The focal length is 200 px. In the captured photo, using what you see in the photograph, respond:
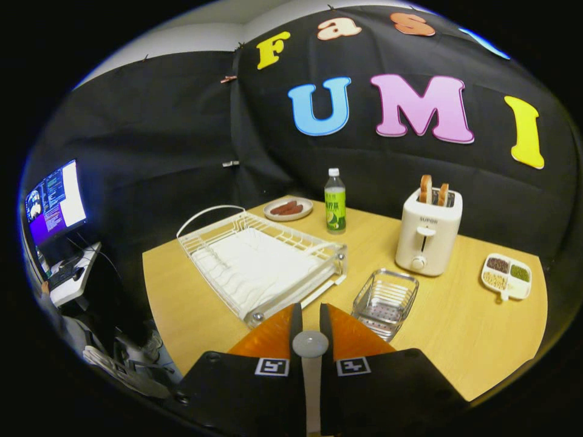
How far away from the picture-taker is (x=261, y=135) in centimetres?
103.1

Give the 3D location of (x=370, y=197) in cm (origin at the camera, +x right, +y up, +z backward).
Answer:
(31.5, 9.9, -74.9)

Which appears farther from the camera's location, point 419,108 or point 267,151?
point 267,151

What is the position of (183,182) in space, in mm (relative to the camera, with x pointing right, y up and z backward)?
(-609, 231, -986)

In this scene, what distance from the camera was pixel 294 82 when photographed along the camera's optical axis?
74.1cm

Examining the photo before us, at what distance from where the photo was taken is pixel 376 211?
2.477ft

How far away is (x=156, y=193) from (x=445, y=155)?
1312 mm

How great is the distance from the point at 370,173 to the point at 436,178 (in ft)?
0.857

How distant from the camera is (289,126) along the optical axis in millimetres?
875

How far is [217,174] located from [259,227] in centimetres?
61.1

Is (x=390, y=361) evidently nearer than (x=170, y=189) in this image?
Yes

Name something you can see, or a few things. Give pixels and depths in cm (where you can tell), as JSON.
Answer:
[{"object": "green-labelled bottle", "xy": [335, 203], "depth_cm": 53.8}, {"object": "spoon", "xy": [310, 363]}, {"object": "divided snack tray", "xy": [505, 275]}, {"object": "white dish rack", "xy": [259, 266], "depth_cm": 46.4}, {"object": "toaster", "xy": [428, 233], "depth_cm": 29.4}, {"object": "wooden table", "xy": [466, 315], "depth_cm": 20.4}]

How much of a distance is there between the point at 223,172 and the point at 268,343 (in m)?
1.181

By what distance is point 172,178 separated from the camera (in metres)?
0.934

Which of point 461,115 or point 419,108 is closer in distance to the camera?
point 461,115

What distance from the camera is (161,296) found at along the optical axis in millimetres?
381

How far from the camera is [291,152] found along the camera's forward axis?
933 millimetres

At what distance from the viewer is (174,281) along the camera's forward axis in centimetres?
44.0
